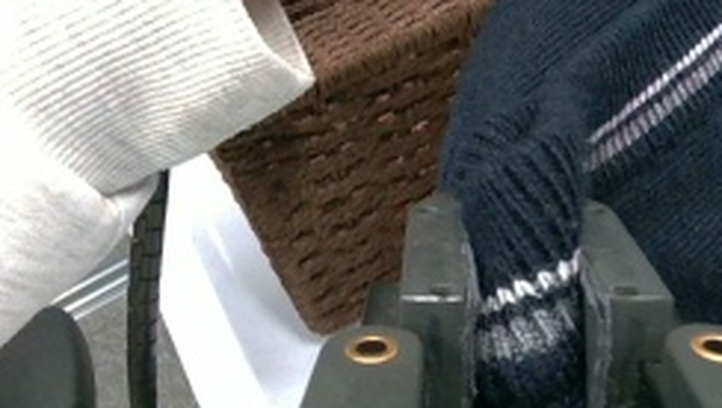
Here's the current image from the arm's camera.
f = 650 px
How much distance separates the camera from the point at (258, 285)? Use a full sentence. The point at (258, 285) sits 31.6cm from the camera.
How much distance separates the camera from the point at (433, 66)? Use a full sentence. The point at (433, 66) sits 22.2cm from the camera.
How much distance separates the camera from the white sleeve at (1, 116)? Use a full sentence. The white sleeve at (1, 116) sits 14.2cm from the camera.
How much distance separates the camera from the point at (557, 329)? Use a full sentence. The point at (557, 329) sits 8.2cm from the camera.
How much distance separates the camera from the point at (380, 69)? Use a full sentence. The point at (380, 69) sits 21.4cm from the camera.
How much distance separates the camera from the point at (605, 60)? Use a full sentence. The point at (605, 60) sits 10.4cm from the camera.
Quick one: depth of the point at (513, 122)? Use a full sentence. The point at (513, 122) sits 10.2cm from the camera.
